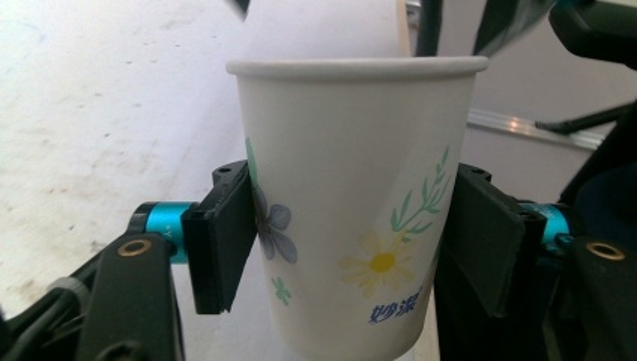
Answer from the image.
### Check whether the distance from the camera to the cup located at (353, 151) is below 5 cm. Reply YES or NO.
NO

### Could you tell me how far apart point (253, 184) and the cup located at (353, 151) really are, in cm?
about 3.4 cm

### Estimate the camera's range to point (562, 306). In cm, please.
about 6.6 cm

